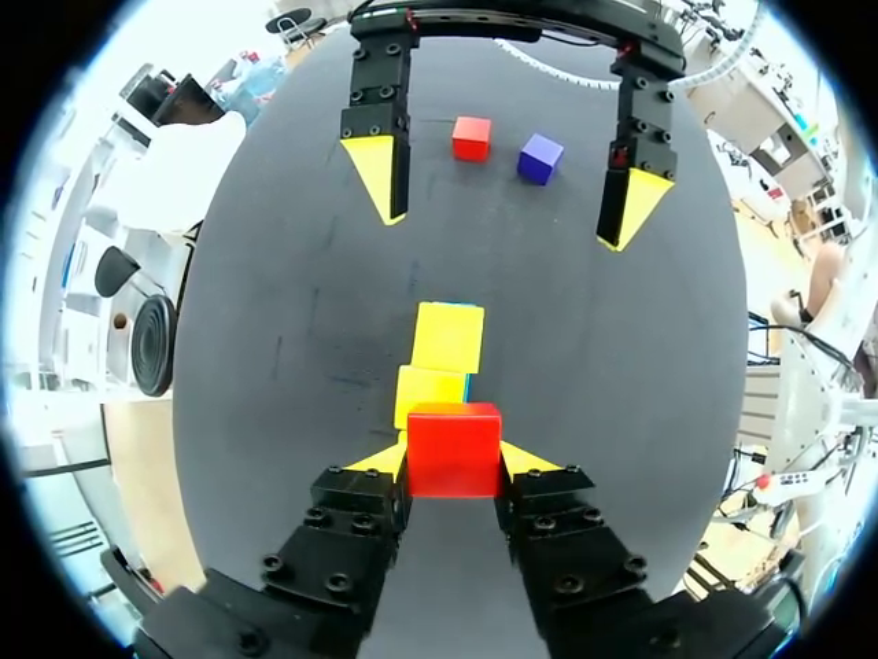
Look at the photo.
[request] With view-space z negative in front of the camera, would the yellow cube at (446,328) or the purple cube at (541,154) have a z of greater magnitude? Pick the yellow cube at (446,328) or the purple cube at (541,154).
1: the yellow cube 2: the purple cube
[reply] 2
[request] Would the camera flash's light be stronger by the time it reached the yellow cube at (446,328) than at the purple cube at (541,154)?
1: no 2: yes
[reply] 2
[request] A curtain is raised over the photo from its bottom edge. Which of the solid red cube at (453,435) or the yellow cube at (446,328) gets covered first?
1: the solid red cube 2: the yellow cube
[reply] 1
